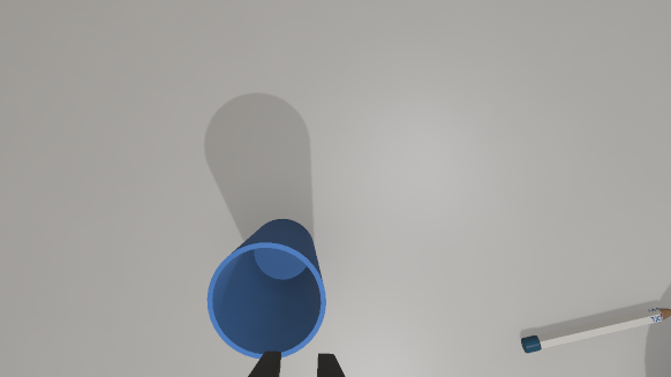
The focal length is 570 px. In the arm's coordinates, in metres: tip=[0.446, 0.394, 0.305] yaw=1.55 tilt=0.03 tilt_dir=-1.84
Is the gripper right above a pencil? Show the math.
Pencil: pixel (595, 329)
Where the gripper would land: (321, 190)
Gap right in the picture ≈ 0.203 m
Gap up in the picture ≈ -0.088 m
Picture right, in the arm's axes = (cos(yaw), sin(yaw)) = (cos(1.55), sin(1.55)) = (0.021, 1.000)
Picture up, in the arm's axes = (-sin(yaw), cos(yaw)) = (-1.000, 0.021)
Move = gap right · picture right + gap up · picture up = 0.203 · (0.021, 1.000) + (-0.088) · (-1.000, 0.021) = (0.092, 0.201) m
New position = tip + move = (0.446, 0.394) + (0.092, 0.201) = (0.538, 0.595) m
Length of the move = √(0.092² + 0.201²) = 0.221 m
Lined up (within 0.02 m)? 0.221 ≥ 0.02, so no
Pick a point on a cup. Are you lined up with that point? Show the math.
Cup: pixel (269, 292)
Where the gripper would land: (321, 190)
Gap right in the picture ≈ -0.033 m
Gap up in the picture ≈ -0.069 m
Picture right, in the arm's axes = (cos(yaw), sin(yaw)) = (cos(1.55), sin(1.55)) = (0.021, 1.000)
Picture up, in the arm's axes = (-sin(yaw), cos(yaw)) = (-1.000, 0.021)
Move = gap right · picture right + gap up · picture up = -0.033 · (0.021, 1.000) + (-0.069) · (-1.000, 0.021) = (0.068, -0.034) m
New position = tip + move = (0.446, 0.394) + (0.068, -0.034) = (0.514, 0.360) m
Length of the move = √(0.068² + (-0.034)²) = 0.076 m
Lined up (within 0.02 m)? 0.076 ≥ 0.02, so no
